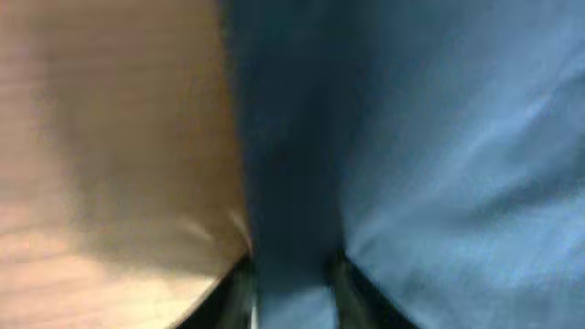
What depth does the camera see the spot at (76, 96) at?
7 cm

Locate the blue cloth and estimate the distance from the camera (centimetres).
(439, 137), 9 cm

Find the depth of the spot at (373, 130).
8 cm

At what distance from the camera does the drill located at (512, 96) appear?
not in view

